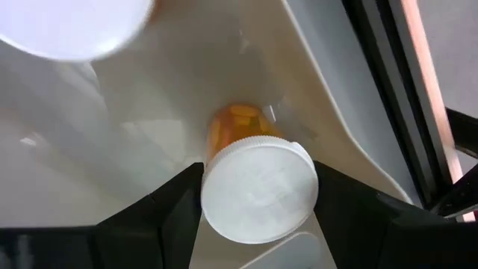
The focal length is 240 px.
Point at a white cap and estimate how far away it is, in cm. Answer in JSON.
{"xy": [259, 193], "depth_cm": 8.9}
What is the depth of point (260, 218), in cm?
9.3
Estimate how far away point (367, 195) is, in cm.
7.1
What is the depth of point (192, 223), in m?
0.09
